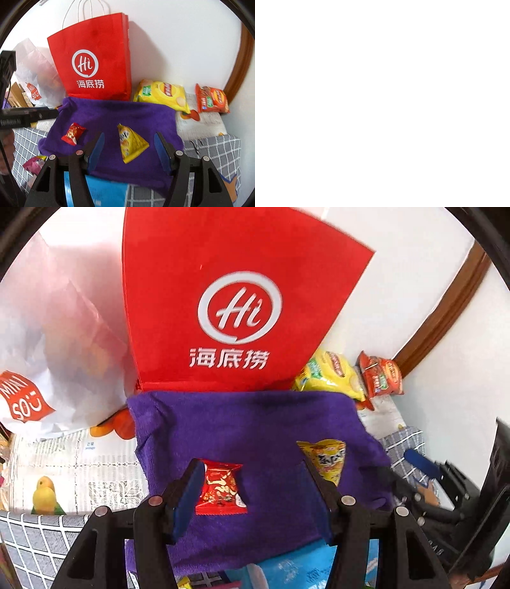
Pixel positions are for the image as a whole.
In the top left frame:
the blue package at (105,191) distance from viewpoint	11 centimeters
range to the purple towel at (114,114)	29 centimeters
camera-to-point (161,182) distance	14 centimeters
lens-to-red packet at (73,134) distance	22 centimeters
depth at the yellow triangular packet at (132,143)	19 centimeters
